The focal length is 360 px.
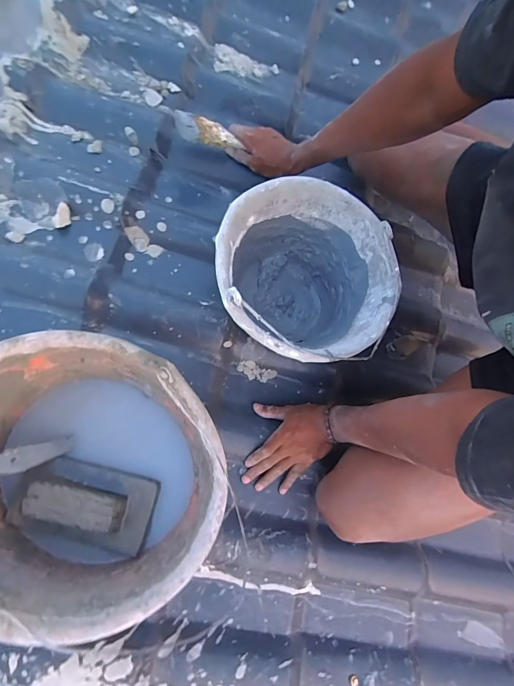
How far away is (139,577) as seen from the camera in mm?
365

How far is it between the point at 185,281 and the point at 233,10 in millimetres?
611

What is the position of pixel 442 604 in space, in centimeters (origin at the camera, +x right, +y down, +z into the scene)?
(33.7, 47.5, 65.1)

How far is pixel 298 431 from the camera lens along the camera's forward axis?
1.906 ft

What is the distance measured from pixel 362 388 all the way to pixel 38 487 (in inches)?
21.72

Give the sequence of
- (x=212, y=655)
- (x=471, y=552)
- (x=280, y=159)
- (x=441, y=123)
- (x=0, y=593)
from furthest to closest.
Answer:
1. (x=471, y=552)
2. (x=280, y=159)
3. (x=212, y=655)
4. (x=441, y=123)
5. (x=0, y=593)

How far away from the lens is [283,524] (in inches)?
22.76

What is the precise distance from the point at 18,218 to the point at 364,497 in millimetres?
679

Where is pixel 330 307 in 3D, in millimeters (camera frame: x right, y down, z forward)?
(129, -62, 629)

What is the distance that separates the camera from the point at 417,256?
78.2cm

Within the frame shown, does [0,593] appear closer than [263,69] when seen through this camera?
Yes

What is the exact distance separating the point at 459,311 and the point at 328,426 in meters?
0.47

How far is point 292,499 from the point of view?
609mm

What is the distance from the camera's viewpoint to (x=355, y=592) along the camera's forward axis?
0.60 m

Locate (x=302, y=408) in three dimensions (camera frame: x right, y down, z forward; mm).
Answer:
(77, 112, 613)

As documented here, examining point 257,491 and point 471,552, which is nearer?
point 257,491

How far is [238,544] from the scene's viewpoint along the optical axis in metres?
0.54

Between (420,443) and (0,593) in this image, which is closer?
(0,593)

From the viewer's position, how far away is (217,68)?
729 millimetres

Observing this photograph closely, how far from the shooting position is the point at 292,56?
30.05 inches

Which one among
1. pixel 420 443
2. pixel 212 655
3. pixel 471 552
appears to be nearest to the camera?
pixel 420 443

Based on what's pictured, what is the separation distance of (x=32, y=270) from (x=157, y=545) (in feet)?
1.39

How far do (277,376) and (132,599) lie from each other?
39.1cm
